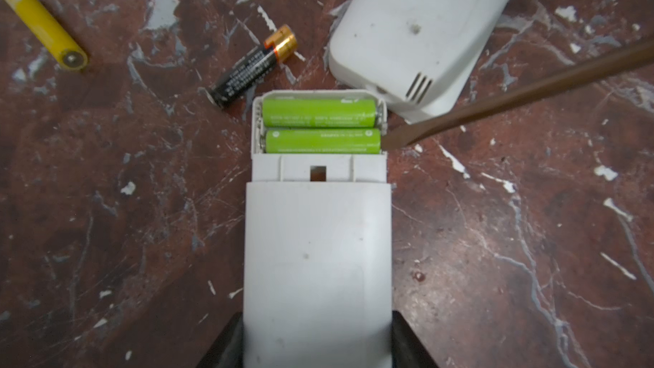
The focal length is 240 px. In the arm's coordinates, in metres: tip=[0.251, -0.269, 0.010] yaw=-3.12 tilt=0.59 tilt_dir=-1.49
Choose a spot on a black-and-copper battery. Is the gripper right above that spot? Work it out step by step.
Black-and-copper battery: pixel (255, 66)
Going straight down, the gripper lands at: (317, 329)
Gap right in the picture ≈ -0.025 m
Gap up in the picture ≈ 0.098 m
Picture right, in the arm's axes = (cos(yaw), sin(yaw)) = (cos(-3.12), sin(-3.12)) = (-1.000, -0.022)
Picture up, in the arm's axes = (-sin(yaw), cos(yaw)) = (0.022, -1.000)
Move = gap right × picture right + gap up × picture up = -0.025 × (-1.000, -0.022) + 0.098 × (0.022, -1.000) = (0.027, -0.097) m
Goal = tip + move = (0.251, -0.269) + (0.027, -0.097) = (0.278, -0.366) m
Distance to move = √(0.027² + (-0.097)²) = 0.101 m
Lined up (within 0.02 m)? 0.101 ≥ 0.02, so no
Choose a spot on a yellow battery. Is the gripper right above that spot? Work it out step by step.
Yellow battery: pixel (59, 43)
Going straight down, the gripper lands at: (317, 329)
Gap right in the picture ≈ -0.110 m
Gap up in the picture ≈ 0.109 m
Picture right, in the arm's axes = (cos(yaw), sin(yaw)) = (cos(-3.12), sin(-3.12)) = (-1.000, -0.022)
Picture up, in the arm's axes = (-sin(yaw), cos(yaw)) = (0.022, -1.000)
Move = gap right × picture right + gap up × picture up = -0.110 × (-1.000, -0.022) + 0.109 × (0.022, -1.000) = (0.112, -0.107) m
Goal = tip + move = (0.251, -0.269) + (0.112, -0.107) = (0.363, -0.376) m
Distance to move = √(0.112² + (-0.107)²) = 0.155 m
Lined up (within 0.02 m)? 0.155 ≥ 0.02, so no
